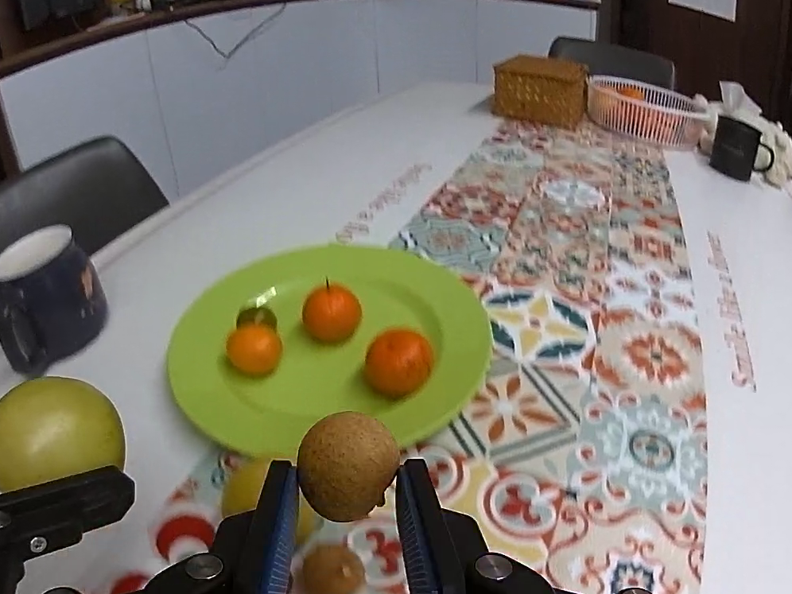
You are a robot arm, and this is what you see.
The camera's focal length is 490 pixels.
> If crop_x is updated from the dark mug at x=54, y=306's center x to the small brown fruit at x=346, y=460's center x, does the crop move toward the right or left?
right
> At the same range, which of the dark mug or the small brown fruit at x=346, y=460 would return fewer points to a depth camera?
the small brown fruit
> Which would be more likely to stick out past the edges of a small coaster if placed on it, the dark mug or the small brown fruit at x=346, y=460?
the dark mug
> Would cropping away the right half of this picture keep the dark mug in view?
yes
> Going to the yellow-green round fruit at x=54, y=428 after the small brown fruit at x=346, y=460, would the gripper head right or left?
left
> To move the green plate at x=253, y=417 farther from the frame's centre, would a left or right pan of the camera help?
right
